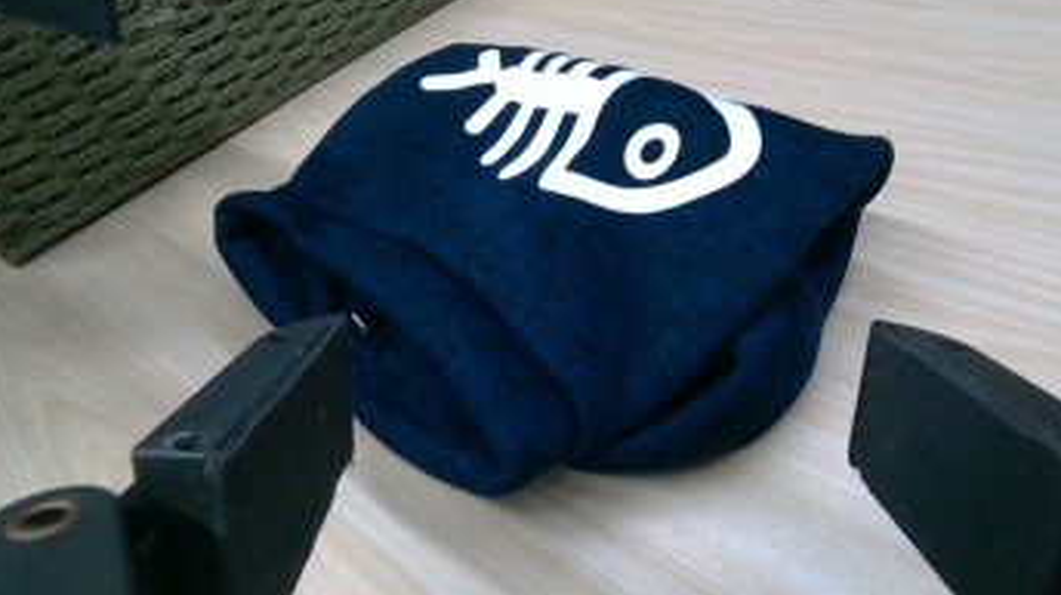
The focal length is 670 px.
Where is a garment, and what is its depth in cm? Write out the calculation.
Location: (578, 242)
Edge pixels: (238, 195), (815, 354)
Size in pixels = √((815 - 238)² + (354 - 195)²) = 599 px
Physical size ≈ 20.1 cm
Distance = focal length × physical size / size in pixels = 670 × 20.1 / 599 = 22.5 cm
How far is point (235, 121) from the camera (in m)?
0.39
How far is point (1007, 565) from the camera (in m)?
0.07
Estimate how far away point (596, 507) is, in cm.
19.3
